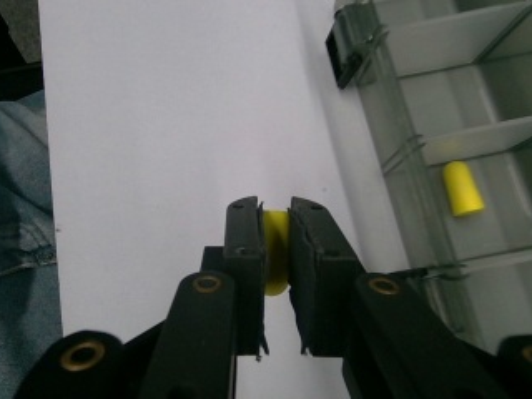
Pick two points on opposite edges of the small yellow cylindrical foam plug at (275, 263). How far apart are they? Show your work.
Physical size ≈ 2.1 cm
Opposite edges: (275, 210), (275, 295)
Size in the image = 295 - 210 = 85 px
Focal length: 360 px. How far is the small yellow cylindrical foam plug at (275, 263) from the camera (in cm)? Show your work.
Depth = focal length × physical size / size in the image = 360 × 2.1 / 85 = 8.9 cm
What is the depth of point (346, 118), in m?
0.18
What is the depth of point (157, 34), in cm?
19.8
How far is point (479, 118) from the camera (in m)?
0.18
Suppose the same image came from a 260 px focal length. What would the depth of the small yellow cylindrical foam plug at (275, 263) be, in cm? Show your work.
Depth = focal length × physical size / size in the image = 260 × 2.1 / 85 = 6.4 cm
